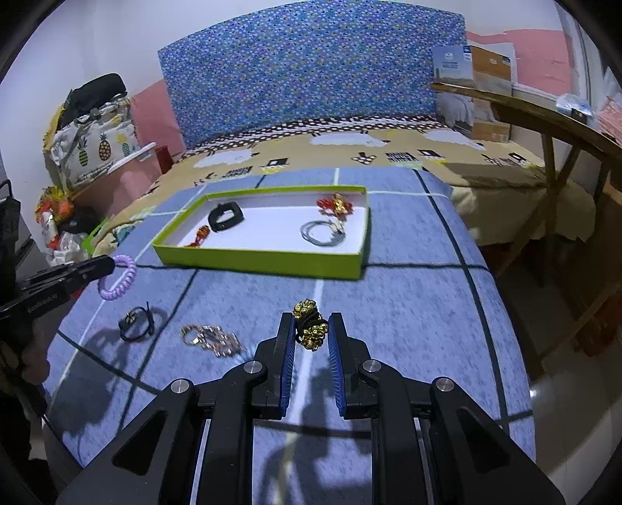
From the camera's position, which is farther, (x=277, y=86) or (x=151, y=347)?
(x=277, y=86)

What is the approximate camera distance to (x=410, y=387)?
0.070 m

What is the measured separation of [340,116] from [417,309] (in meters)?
1.395

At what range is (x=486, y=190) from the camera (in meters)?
0.485

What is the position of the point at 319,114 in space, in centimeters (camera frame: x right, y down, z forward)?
(6.1, -87.8, 124.7)

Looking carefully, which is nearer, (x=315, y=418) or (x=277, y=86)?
(x=315, y=418)

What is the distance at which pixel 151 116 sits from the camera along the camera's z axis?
1.176 meters

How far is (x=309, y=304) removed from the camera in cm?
12.8

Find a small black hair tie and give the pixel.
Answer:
(136, 328)

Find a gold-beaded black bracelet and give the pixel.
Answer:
(311, 330)

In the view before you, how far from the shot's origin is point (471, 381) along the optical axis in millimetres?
133

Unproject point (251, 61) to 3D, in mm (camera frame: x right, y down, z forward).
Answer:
(-338, -1175, 1011)

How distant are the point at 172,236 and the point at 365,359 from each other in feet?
1.113

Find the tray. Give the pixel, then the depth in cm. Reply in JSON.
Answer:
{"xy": [256, 262], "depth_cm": 24.7}

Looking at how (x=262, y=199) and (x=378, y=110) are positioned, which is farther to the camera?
(x=378, y=110)

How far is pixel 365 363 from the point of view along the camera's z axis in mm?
78

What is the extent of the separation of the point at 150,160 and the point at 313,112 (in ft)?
3.231

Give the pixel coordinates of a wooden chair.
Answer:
(551, 131)

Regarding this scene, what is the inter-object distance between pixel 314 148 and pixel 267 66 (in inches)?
30.08

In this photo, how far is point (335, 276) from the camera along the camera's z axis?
0.769 ft

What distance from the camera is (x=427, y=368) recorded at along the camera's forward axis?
152mm
